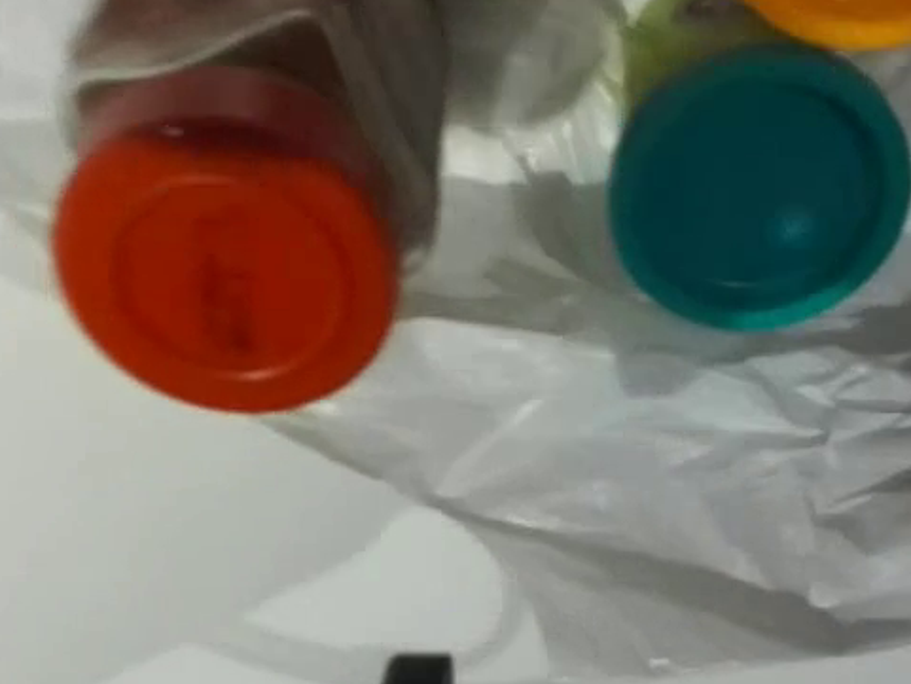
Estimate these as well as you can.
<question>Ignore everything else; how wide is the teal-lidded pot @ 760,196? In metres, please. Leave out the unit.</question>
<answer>0.048</answer>
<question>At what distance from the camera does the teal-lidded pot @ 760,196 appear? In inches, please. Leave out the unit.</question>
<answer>8.6</answer>
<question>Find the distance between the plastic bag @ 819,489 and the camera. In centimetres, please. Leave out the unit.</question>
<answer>22.9</answer>
